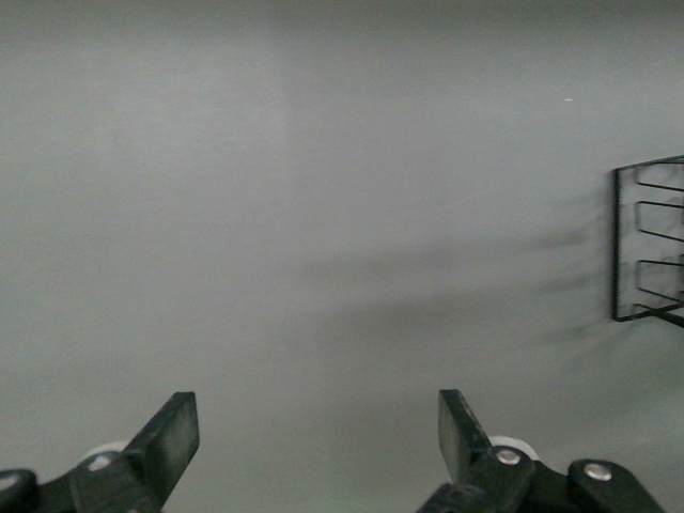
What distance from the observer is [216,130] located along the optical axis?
0.49m

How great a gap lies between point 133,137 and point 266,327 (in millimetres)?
282

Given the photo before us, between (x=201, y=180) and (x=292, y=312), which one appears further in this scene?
(x=292, y=312)

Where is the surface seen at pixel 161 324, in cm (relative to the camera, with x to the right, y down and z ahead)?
(-23.6, 8.1, 53.0)

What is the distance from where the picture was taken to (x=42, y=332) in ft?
1.68

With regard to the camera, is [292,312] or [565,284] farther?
[565,284]

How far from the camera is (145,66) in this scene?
46.6cm

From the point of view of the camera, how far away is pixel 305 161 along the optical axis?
0.51 m

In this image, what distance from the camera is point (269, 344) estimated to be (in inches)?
21.84

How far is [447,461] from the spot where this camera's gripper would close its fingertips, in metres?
0.05

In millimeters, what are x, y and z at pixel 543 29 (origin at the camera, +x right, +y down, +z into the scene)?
(249, -291, 515)

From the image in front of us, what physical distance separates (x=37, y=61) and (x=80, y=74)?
0.04m

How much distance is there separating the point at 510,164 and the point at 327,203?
0.814ft

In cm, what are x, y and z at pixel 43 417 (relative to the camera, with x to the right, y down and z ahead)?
(-39.3, 20.4, 53.5)

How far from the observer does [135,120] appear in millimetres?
476

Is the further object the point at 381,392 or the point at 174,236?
the point at 381,392

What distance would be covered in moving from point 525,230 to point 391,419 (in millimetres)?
329

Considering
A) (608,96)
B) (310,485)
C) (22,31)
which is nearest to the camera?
(22,31)

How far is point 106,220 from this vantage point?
19.49 inches

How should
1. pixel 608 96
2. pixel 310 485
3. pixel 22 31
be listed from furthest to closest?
pixel 310 485 → pixel 608 96 → pixel 22 31

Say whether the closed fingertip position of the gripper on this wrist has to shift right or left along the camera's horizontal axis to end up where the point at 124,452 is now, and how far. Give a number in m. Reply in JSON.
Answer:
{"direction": "left", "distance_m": 0.051}

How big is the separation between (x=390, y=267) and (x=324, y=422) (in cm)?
24.2

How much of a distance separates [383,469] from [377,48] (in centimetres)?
58.2

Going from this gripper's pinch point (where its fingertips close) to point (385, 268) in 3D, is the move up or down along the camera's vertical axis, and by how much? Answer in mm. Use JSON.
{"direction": "up", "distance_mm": 52}

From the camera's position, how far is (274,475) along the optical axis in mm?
597

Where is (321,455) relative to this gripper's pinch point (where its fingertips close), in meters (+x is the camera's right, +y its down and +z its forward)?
(-0.025, 0.221, 0.436)

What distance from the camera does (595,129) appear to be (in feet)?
1.81
